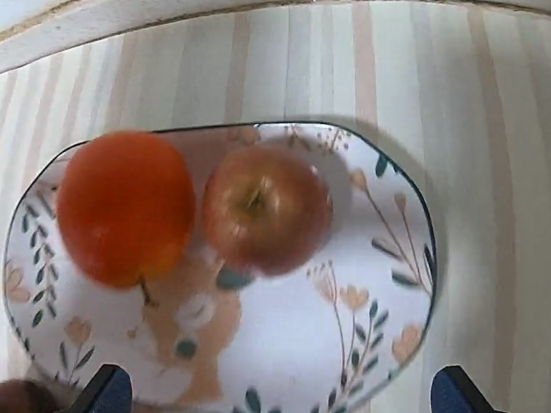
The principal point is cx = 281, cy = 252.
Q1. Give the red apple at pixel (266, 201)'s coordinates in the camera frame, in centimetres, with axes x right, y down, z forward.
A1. (-0.6, -2.4, 16.8)

